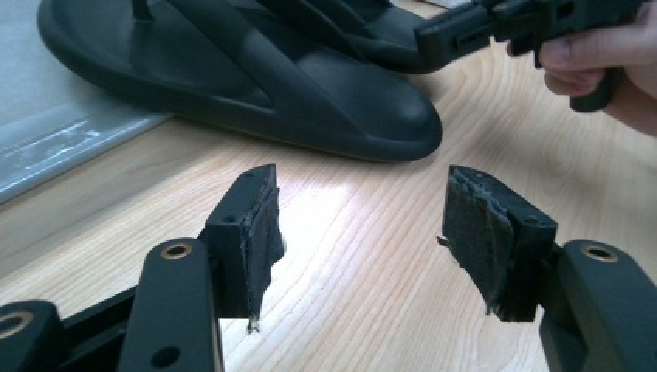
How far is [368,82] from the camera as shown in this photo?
0.25 m

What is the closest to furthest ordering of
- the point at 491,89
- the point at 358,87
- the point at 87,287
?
the point at 87,287 < the point at 358,87 < the point at 491,89

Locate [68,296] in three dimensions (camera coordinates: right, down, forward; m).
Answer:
(-0.119, 0.051, 0.152)

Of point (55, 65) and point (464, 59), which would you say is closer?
point (55, 65)

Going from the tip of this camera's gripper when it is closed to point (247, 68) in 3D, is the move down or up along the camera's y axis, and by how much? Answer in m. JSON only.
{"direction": "up", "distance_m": 0.078}

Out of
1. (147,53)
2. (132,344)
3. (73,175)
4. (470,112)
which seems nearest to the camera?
(132,344)

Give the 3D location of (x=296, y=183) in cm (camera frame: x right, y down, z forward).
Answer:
(-2.1, -0.2, 22.2)

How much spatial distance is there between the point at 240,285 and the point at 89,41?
20.9cm

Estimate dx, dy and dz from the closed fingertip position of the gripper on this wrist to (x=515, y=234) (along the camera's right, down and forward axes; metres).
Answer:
(0.032, 0.003, -0.040)

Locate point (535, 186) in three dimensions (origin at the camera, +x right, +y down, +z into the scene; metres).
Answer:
(0.174, 0.000, 0.281)

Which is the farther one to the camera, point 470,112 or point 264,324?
point 470,112

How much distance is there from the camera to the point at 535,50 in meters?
0.21

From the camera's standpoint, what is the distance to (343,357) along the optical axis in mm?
166

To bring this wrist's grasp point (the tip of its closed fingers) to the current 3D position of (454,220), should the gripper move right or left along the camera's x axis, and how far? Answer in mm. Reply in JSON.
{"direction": "right", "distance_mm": 28}

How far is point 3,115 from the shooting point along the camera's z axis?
193 mm

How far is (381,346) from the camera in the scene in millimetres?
173

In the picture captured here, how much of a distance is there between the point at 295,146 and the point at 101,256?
13.3 centimetres

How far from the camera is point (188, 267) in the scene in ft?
0.21

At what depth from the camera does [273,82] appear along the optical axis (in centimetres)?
20.3

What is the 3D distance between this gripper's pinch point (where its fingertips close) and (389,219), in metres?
0.12

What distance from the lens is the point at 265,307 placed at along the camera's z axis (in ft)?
0.56

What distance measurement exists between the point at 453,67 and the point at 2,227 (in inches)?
15.39

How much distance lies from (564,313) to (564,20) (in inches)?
7.57

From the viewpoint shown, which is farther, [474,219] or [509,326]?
[509,326]

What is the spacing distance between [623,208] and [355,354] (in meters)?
0.28

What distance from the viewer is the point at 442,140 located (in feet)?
0.94
